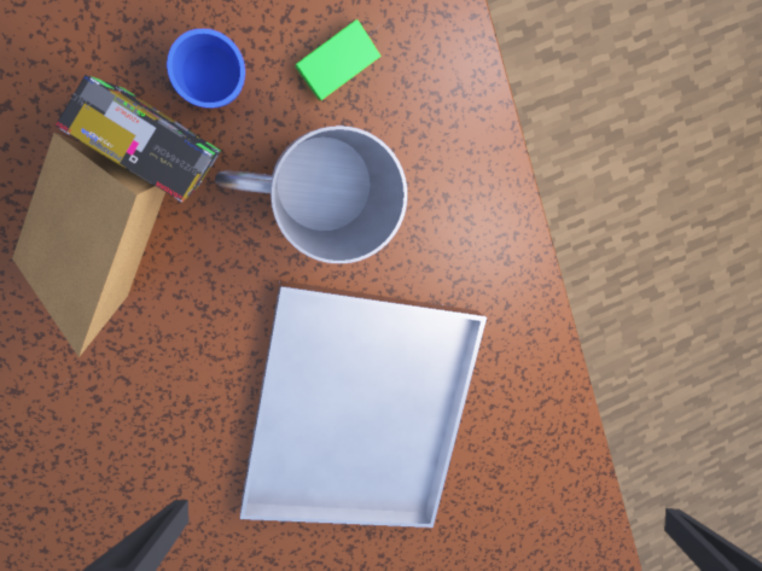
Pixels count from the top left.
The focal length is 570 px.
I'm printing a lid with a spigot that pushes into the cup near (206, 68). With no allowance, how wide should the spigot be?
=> ~4.9 cm.
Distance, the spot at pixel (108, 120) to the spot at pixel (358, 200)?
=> ~22.2 cm.
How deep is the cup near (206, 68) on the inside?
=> ~4.7 cm.
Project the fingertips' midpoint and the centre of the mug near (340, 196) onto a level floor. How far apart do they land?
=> ~4.7 cm.
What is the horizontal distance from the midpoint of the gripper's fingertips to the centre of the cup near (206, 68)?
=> ~14.7 cm.
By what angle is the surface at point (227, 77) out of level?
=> ~0°.
